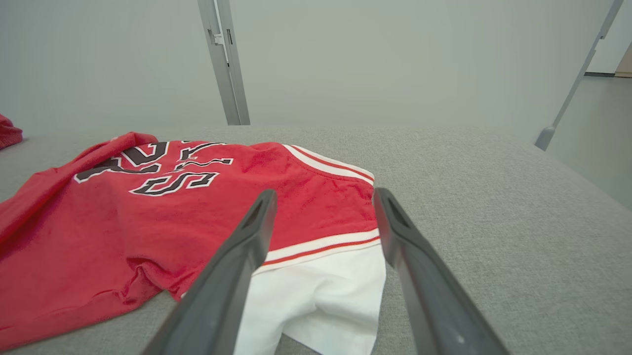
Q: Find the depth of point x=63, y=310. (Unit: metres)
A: 0.165 meters.
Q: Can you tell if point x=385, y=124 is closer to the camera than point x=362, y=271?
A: No.
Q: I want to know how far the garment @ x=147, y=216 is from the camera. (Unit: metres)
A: 0.189 meters.
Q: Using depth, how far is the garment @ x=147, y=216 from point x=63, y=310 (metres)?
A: 0.085 meters.
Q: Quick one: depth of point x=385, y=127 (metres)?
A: 0.434 meters.
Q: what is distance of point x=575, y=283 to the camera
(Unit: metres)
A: 0.187 meters.
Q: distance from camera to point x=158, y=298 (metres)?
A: 0.180 meters.
